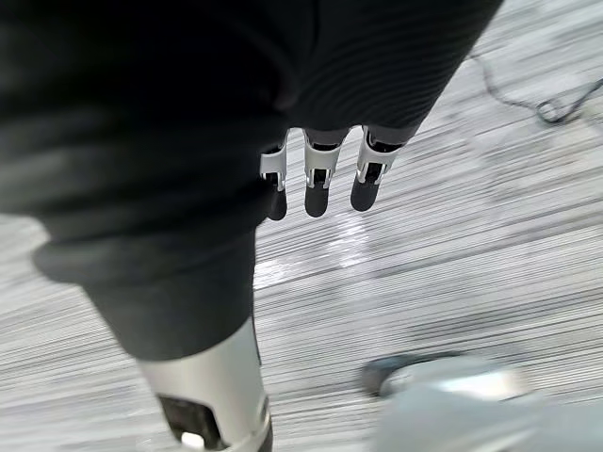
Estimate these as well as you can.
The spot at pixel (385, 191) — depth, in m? About 0.589 meters from the camera.
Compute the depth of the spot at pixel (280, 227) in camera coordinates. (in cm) Roughly 64.1 centimeters from the viewpoint.
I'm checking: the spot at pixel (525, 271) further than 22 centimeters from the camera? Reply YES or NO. YES.
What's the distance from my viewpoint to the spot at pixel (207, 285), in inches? It's roughly 2.4 inches from the lens.
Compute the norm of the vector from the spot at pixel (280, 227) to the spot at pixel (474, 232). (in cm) roughly 38.1 centimeters
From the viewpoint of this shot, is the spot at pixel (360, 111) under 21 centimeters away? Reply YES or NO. YES.
